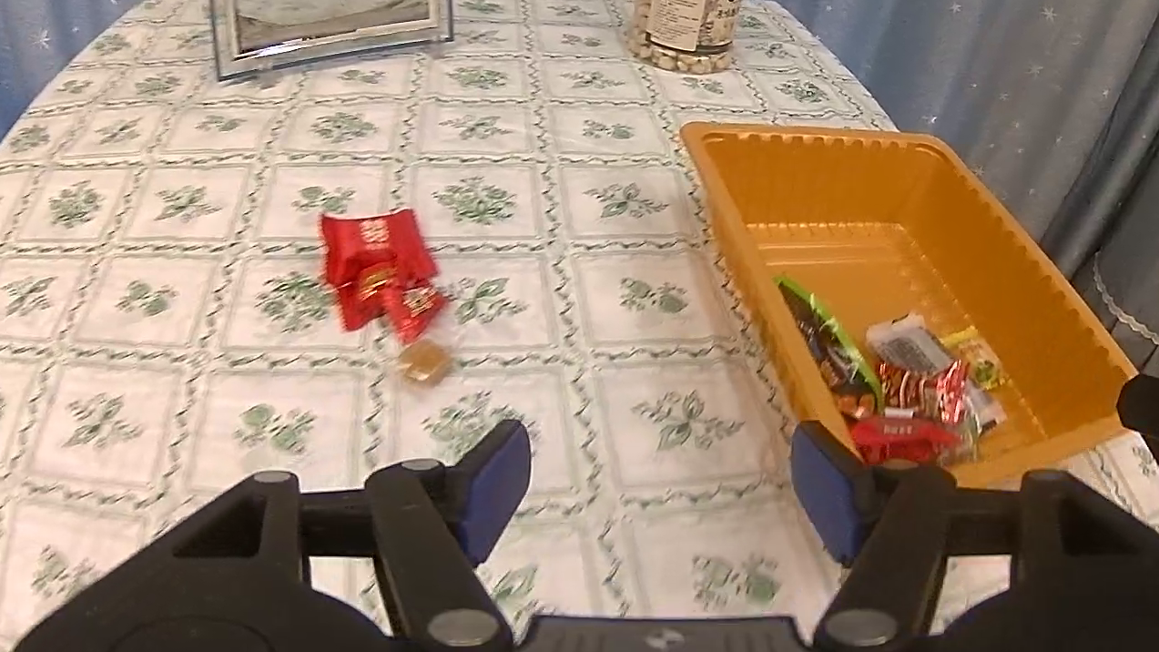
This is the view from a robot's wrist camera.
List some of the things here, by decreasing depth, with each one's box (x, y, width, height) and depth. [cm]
- orange plastic bin: [682, 123, 452, 364], 49.2 cm
- yellow candy packet: [940, 326, 68, 66], 38.1 cm
- red candy packet: [320, 209, 126, 136], 34.2 cm
- green snack packet: [776, 276, 107, 143], 33.6 cm
- red candy packet: [933, 360, 37, 66], 32.9 cm
- small brown candy: [398, 339, 54, 47], 31.5 cm
- red candy packet: [850, 415, 109, 50], 26.8 cm

